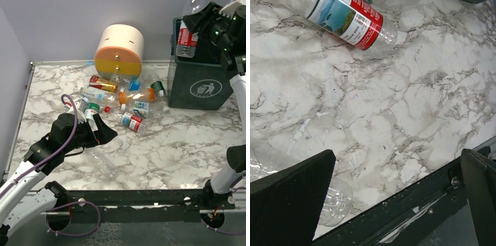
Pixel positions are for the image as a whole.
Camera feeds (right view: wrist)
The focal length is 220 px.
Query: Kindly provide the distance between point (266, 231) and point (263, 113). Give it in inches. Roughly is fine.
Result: 10 inches
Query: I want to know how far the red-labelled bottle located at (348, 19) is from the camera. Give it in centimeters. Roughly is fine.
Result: 31 centimeters
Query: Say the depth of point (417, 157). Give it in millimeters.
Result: 456 millimeters
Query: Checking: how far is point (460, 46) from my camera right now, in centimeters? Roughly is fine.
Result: 55 centimeters
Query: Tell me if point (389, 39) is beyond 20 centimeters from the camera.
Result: Yes
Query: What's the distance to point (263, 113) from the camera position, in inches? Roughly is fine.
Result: 12 inches
